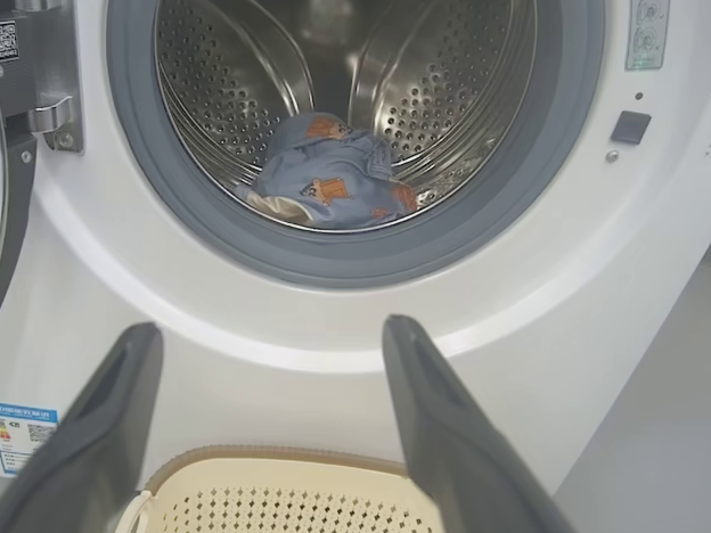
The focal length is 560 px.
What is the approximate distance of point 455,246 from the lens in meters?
0.44

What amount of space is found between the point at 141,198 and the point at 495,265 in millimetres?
273

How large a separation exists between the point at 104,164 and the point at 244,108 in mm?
274

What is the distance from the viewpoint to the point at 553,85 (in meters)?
0.37

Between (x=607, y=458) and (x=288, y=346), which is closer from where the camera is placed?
(x=288, y=346)

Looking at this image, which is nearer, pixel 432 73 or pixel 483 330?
pixel 483 330

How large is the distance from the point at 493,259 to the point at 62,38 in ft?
1.12

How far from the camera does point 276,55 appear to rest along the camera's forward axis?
63.0 cm

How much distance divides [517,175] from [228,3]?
0.38 m

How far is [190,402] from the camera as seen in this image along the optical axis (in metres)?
0.48

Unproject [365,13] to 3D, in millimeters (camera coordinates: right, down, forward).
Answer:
(12, -286, 619)

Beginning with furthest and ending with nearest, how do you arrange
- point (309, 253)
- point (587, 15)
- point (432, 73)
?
point (432, 73), point (309, 253), point (587, 15)

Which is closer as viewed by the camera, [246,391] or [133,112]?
[133,112]

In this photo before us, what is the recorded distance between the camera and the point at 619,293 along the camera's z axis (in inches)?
17.83

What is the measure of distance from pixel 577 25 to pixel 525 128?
0.08 m

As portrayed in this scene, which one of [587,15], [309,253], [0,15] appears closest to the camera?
[0,15]

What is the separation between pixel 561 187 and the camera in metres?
0.42

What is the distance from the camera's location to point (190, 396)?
0.48 meters

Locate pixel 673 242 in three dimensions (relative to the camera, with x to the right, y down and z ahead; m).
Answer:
(0.229, -0.018, 0.430)

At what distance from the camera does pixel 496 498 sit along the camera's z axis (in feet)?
0.22

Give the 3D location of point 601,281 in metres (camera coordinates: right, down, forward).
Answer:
(0.183, 0.011, 0.444)

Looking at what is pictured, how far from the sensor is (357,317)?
0.47 metres

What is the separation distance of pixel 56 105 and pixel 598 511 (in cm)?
68.3
